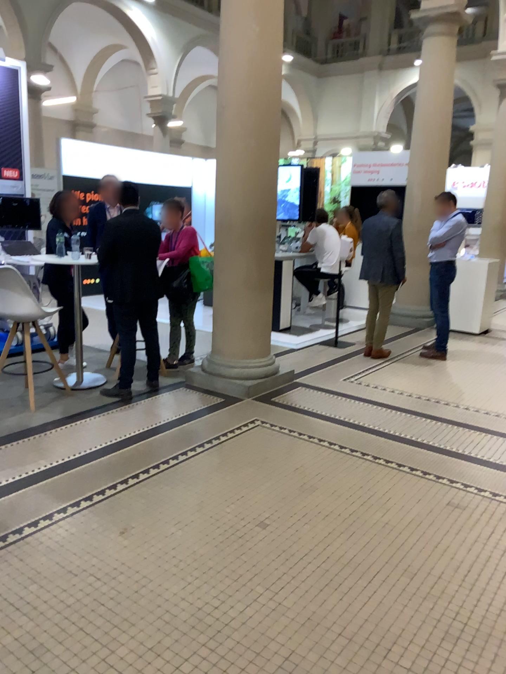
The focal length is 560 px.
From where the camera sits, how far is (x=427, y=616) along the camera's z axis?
85.5 inches

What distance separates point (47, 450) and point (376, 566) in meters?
2.13

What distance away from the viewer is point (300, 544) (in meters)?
2.59

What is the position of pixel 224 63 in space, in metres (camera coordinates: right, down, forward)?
(-0.24, -2.14, 4.39)

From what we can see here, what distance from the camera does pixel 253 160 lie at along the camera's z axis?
14.6 feet

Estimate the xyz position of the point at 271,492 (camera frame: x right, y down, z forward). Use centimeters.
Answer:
(10, 87, 307)

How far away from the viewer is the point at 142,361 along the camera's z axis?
465 cm

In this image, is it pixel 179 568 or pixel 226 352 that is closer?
pixel 179 568

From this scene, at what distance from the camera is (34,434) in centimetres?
374

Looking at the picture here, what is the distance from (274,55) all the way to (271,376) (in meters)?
2.62

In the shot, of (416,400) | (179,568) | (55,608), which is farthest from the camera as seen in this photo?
(416,400)

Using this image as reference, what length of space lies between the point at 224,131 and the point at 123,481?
2859 mm

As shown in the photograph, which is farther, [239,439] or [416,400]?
[416,400]

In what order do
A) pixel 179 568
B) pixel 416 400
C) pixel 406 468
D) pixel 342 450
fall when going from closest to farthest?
pixel 179 568, pixel 406 468, pixel 342 450, pixel 416 400

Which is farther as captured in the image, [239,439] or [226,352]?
[226,352]

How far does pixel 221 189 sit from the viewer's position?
457 centimetres

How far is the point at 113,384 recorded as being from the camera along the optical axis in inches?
185

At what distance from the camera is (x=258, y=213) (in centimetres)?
457

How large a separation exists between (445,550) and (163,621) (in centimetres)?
133

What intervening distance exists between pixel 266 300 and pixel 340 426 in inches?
52.2

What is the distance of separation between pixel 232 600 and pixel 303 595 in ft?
0.95

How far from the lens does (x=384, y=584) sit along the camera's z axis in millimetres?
2346

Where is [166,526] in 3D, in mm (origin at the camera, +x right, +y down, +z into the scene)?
(-426, 927, 2695)
